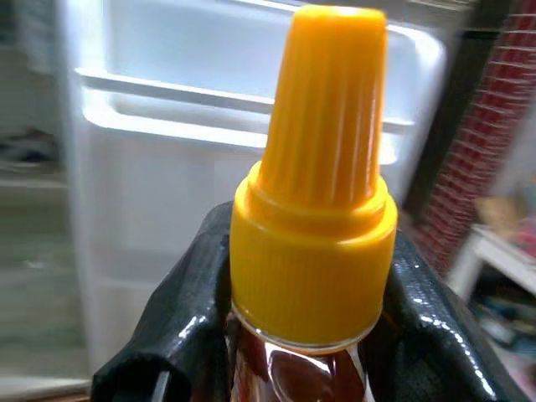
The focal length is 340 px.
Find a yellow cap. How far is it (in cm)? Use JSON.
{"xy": [313, 224], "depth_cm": 5.6}
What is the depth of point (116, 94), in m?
0.342
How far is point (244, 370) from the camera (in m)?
0.070
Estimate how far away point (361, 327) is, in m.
0.063
